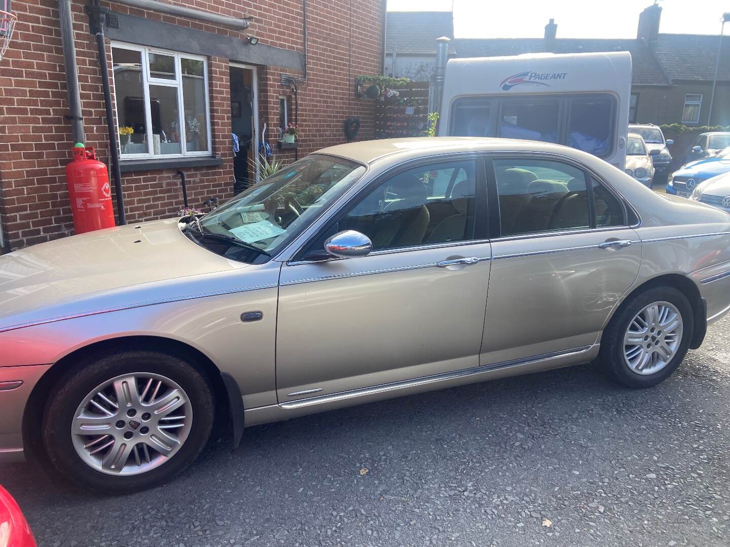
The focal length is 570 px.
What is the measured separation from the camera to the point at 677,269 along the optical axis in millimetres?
3824

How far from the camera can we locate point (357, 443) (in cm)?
322

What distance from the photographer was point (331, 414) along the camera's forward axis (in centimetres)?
356

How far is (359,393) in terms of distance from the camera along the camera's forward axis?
10.3ft

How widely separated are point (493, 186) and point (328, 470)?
6.20ft

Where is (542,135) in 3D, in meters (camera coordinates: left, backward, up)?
(-2.52, -8.09, 1.96)

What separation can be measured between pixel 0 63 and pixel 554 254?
5.39 metres

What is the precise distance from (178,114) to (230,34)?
152cm

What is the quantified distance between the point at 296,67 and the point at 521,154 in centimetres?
697

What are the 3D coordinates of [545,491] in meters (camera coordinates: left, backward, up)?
(-0.89, -2.82, -1.08)

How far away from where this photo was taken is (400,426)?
3.41 m

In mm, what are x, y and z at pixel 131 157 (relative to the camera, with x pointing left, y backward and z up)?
(2885, -7047, 1431)

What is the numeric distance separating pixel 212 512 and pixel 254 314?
93cm

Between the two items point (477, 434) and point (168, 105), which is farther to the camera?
point (168, 105)

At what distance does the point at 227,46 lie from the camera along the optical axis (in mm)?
8102

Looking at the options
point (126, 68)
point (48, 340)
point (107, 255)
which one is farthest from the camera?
point (126, 68)

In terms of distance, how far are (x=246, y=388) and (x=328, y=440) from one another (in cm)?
66

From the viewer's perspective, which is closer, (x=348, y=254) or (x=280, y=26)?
(x=348, y=254)

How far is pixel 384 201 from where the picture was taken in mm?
3203

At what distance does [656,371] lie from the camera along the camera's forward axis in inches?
155

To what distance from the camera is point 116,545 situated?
2.41m

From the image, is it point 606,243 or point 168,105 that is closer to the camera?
point 606,243

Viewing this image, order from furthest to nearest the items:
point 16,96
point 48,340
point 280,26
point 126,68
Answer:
point 280,26, point 126,68, point 16,96, point 48,340
